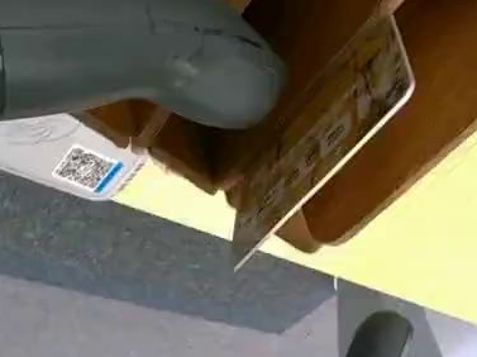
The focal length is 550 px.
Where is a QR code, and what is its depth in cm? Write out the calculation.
Pixel: (86, 169)
Edges: (64, 159), (109, 178)
Size in pixels = sqrt((109 - 64)^2 + (178 - 159)^2) = 49 px
Real size: about 2.2 cm
Distance from the camera = focal length * real size / size in pixels = 550 * 2.2 / 49 = 24.7 cm
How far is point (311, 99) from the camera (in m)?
0.132
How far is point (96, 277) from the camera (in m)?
1.604
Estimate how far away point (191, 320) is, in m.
1.934
